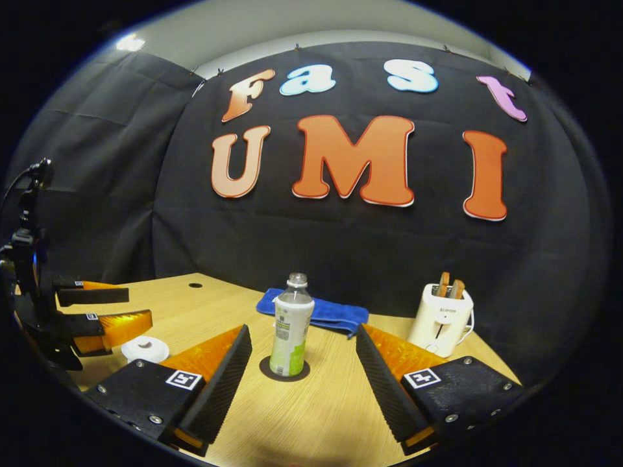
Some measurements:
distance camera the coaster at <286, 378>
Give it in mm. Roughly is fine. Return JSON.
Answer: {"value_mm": 257}
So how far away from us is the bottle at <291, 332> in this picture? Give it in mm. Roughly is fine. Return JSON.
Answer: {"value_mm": 252}
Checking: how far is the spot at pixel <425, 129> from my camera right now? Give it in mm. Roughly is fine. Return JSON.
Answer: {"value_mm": 434}
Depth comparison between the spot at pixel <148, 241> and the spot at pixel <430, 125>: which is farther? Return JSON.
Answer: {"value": "spot at pixel <148, 241>"}
